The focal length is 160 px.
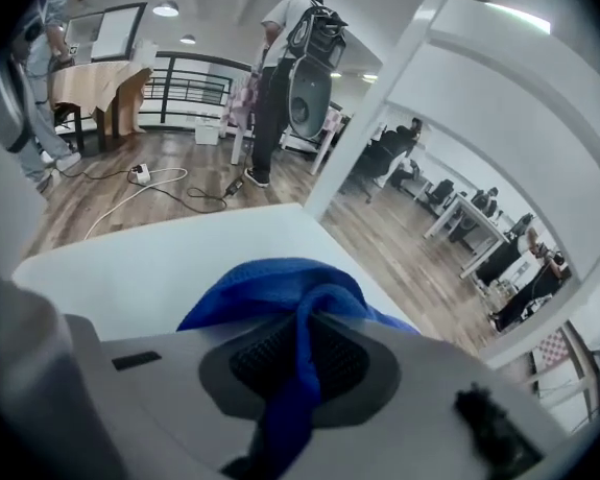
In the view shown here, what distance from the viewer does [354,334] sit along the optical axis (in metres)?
0.069

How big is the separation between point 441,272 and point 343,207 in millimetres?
1279

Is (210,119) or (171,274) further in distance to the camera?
(210,119)

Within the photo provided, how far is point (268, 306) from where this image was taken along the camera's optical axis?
3.91 inches

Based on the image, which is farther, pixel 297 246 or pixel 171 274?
pixel 297 246

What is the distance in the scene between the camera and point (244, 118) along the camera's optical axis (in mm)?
964

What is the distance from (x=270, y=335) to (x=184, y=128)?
248.9cm

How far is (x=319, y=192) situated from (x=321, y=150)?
165.0 centimetres

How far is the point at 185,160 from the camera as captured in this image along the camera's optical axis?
3.383 feet

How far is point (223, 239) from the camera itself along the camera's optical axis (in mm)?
153

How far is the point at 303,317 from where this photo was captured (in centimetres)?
10.0

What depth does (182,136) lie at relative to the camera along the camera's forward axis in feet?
4.492

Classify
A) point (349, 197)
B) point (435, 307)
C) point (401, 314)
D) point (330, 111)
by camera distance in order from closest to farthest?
point (401, 314) < point (435, 307) < point (330, 111) < point (349, 197)

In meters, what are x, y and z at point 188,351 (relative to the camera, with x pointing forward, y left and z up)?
(0.045, 0.041, -0.041)

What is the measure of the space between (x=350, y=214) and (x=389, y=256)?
19.82 inches

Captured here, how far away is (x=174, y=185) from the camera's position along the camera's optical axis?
79.3cm

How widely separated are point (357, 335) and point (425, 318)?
111.9 centimetres

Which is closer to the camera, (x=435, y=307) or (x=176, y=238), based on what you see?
(x=176, y=238)

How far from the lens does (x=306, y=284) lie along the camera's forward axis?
106mm

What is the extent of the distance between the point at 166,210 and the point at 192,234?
774 mm

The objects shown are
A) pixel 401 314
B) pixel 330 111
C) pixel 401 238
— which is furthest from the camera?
pixel 401 238

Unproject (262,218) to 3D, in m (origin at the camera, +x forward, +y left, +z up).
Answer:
(0.196, 0.048, 0.027)

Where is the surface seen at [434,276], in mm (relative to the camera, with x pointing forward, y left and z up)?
(1190, -1263, -354)
